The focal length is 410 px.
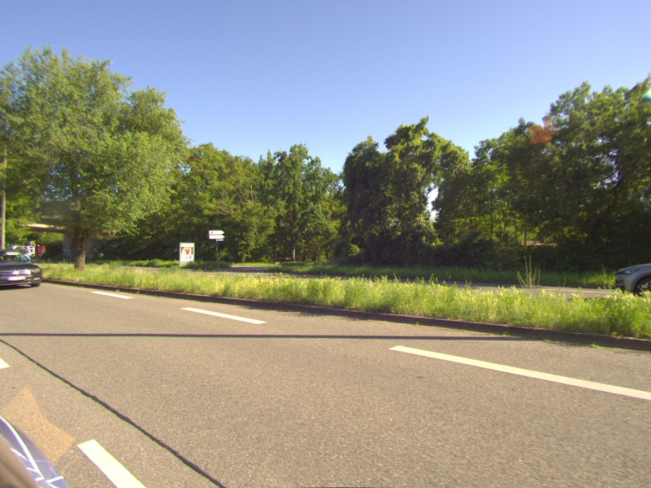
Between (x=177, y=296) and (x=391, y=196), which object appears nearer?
(x=177, y=296)

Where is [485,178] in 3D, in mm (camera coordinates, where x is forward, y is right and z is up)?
(37938, 15251, 6081)

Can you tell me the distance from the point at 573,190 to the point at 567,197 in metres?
0.44

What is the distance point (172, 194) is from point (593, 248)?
923 inches

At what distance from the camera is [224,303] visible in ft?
34.6

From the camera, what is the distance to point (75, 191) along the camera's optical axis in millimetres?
18570

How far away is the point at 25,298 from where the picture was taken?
13.4 meters

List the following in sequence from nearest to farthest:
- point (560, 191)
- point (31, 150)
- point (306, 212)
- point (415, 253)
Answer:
point (31, 150)
point (560, 191)
point (415, 253)
point (306, 212)

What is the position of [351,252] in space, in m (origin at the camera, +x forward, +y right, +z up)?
(38.17, 2.48, -0.82)

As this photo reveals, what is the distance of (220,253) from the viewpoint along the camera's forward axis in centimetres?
5059

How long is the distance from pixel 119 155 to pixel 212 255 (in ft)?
113

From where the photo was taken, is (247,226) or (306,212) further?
(306,212)

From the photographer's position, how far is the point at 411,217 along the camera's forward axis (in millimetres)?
29672

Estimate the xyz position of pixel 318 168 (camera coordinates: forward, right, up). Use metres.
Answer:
(50.82, -0.77, 9.14)

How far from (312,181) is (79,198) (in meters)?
35.6

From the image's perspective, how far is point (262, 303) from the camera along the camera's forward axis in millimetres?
9987

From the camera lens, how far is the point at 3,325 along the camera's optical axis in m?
8.48

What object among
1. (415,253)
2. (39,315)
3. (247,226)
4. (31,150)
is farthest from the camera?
(247,226)

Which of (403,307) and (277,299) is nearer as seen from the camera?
(403,307)

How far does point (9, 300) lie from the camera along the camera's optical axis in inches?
504

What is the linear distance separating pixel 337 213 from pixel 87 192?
43.5 metres

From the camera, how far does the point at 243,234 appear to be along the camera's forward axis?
148 ft

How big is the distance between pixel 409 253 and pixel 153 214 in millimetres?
18654
